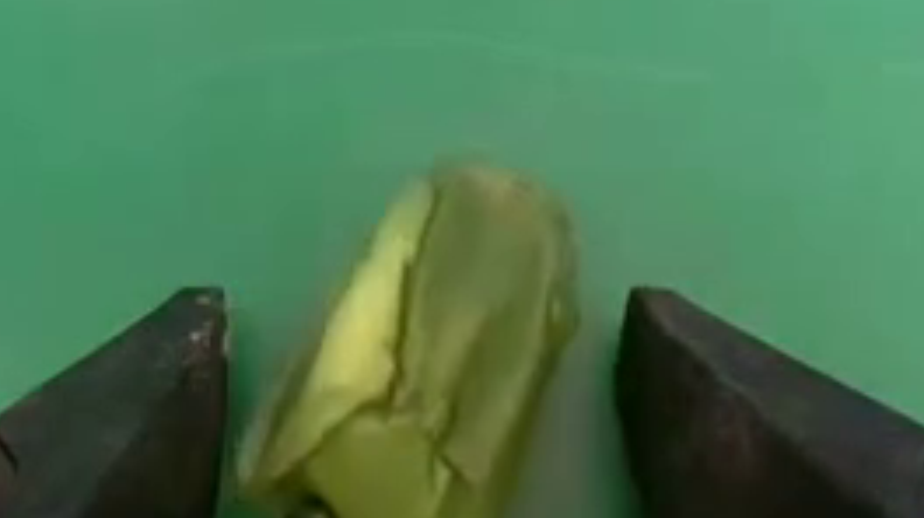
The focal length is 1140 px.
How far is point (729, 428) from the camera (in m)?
0.083
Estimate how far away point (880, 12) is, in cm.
13.0
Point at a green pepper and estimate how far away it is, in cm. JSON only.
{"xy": [386, 435], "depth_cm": 9.9}
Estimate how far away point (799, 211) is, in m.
0.118
